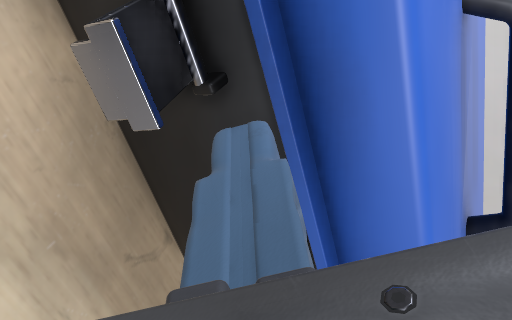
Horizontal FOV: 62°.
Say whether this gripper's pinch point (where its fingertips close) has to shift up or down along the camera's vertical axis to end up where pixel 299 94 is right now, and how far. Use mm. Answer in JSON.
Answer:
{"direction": "up", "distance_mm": 23}

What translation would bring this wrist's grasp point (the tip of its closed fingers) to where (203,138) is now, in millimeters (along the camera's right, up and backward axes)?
(-25, 7, -72)

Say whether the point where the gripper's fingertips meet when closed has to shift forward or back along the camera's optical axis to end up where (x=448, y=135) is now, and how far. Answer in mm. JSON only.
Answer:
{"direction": "forward", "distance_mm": 57}

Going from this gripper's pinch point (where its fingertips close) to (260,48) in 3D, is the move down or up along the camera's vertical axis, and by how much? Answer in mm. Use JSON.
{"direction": "up", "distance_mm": 38}

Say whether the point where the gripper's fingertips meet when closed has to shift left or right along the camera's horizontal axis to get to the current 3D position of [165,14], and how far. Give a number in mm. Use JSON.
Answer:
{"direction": "left", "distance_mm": 33}

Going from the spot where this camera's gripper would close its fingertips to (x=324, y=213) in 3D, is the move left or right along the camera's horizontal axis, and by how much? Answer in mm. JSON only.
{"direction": "right", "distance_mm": 37}

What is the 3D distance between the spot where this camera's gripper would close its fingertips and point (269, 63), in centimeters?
3.5

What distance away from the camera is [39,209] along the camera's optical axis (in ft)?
0.732

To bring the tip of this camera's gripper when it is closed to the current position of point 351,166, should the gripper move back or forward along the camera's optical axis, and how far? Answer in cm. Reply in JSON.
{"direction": "forward", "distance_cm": 3.4}

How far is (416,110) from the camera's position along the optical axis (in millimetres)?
158

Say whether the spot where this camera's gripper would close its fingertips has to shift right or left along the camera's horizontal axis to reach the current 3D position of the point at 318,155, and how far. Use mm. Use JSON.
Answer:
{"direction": "right", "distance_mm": 31}

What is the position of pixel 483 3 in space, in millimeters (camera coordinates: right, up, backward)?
(113, 78, -212)

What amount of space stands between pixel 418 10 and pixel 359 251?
12.1 cm

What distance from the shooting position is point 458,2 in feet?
0.682

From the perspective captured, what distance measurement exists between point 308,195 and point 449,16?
0.102 metres

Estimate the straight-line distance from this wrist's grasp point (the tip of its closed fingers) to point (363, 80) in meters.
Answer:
0.051

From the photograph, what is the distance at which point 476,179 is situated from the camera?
333 mm

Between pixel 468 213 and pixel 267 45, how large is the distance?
0.222 m

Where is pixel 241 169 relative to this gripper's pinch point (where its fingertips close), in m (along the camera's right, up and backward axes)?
(-0.001, -0.007, 0.031)

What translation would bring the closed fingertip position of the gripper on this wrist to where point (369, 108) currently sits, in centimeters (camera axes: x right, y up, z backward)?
(4.7, 1.6, -1.3)
